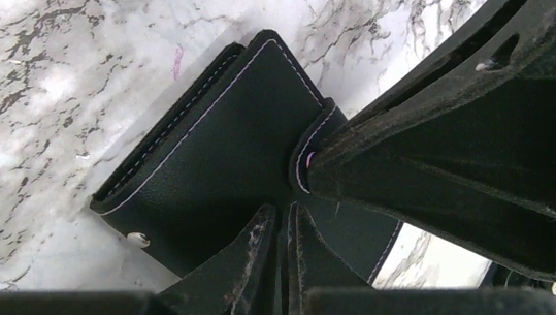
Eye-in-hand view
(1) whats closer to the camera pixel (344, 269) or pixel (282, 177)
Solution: pixel (344, 269)
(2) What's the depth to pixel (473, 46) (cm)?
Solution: about 11.6 centimetres
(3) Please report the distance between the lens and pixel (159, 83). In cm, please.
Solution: about 14.2 centimetres
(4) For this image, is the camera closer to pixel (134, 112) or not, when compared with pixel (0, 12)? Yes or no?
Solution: no
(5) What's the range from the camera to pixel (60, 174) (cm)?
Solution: about 12.8 centimetres
